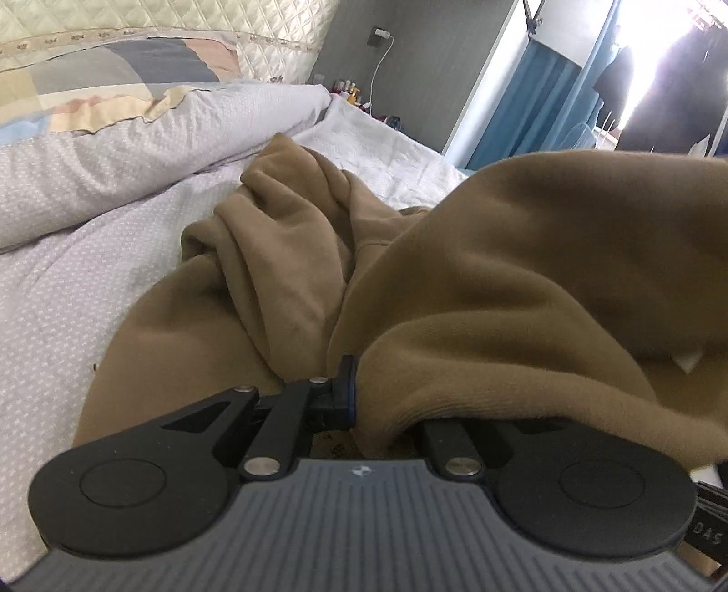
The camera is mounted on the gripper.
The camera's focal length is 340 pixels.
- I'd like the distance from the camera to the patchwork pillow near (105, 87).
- approximately 31.4cm
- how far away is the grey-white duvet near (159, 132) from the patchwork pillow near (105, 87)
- approximately 21.3cm
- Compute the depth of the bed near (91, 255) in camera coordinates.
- approximately 19.7cm
